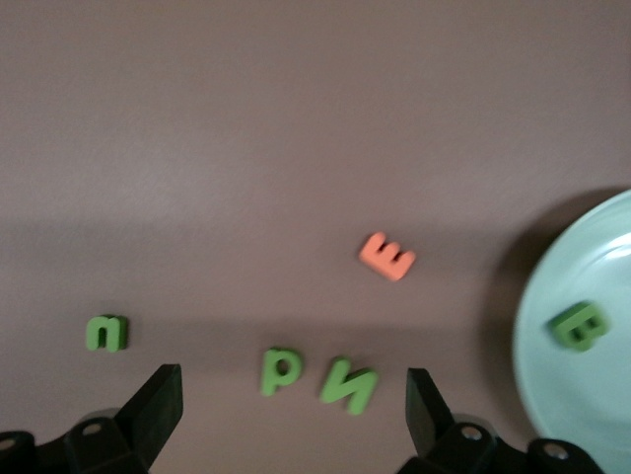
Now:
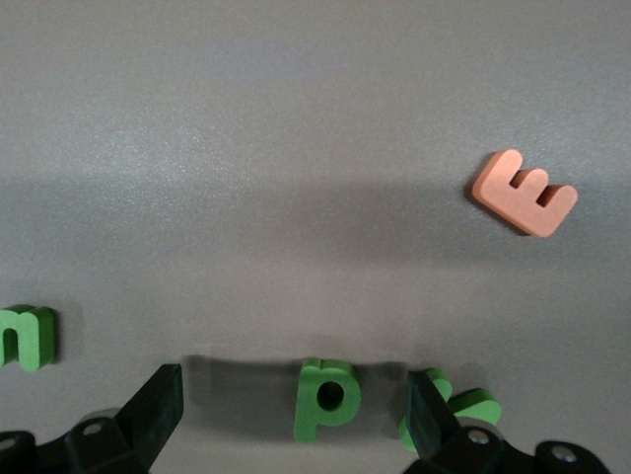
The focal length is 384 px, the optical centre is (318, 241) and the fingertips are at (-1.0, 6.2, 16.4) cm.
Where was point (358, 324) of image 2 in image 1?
[299, 326]
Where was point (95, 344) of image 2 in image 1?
[149, 337]
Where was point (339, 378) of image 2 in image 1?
[288, 357]
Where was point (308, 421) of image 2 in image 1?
[270, 382]
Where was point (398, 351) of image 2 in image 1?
[321, 343]
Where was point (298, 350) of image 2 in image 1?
[265, 340]
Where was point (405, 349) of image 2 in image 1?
[325, 342]
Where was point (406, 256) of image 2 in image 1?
[325, 289]
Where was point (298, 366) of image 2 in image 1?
[266, 350]
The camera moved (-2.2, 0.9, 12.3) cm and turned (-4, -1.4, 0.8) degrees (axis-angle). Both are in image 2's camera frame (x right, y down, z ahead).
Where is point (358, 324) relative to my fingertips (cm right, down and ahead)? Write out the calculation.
Match in image 1: (299, 326)
Lens distortion: small
Without the rotation = (299, 326) rotated by (4, 1.4, -0.8) degrees = (310, 298)
Parallax in x = 310 - 358 = -48 px
Pixels from centre = 310 - 318 = -8 px
Depth = (focal length * move right - pixels from centre * move ahead) / parallax = (384 * (-2.2) - (-8) * 12.3) / (-48) = (-844.8 - (-98.4)) / (-48) = -746.4 / (-48) = 15.5 cm
Right of the camera = (x - centre x) * depth / focal length = (358 - 318) * 15.5 / 384 = 1.6 cm
Down from the camera = (y - centre y) * depth / focal length = (324 - 241) * 15.5 / 384 = 3.4 cm
From the fingertips = (right, down, depth) - fingertips = (1.6, 3.4, 15.5) - (-1.0, 6.2, 16.4) = (2.6, -2.8, -0.9) cm
Between the fingers? no
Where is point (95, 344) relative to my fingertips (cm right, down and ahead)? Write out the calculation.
Match in image 1: (149, 337)
Lens distortion: small
Without the rotation = (149, 337) rotated by (4, 1.4, -0.8) degrees = (164, 310)
Parallax in x = 164 - 95 = 69 px
Pixels from centre = 164 - 318 = -154 px
Depth = (focal length * move right - pixels from centre * move ahead) / parallax = (384 * (-2.2) - (-154) * 12.3) / 69 = (-844.8 - (-1894.2)) / 69 = 1049.4 / 69 = 15.2 cm
Right of the camera = (x - centre x) * depth / focal length = (95 - 318) * 15.2 / 384 = -8.8 cm
Down from the camera = (y - centre y) * depth / focal length = (344 - 241) * 15.2 / 384 = 4.1 cm
From the fingertips = (right, down, depth) - fingertips = (-8.8, 4.1, 15.2) - (-1.0, 6.2, 16.4) = (-7.8, -2.1, -1.2) cm
Between the fingers? no
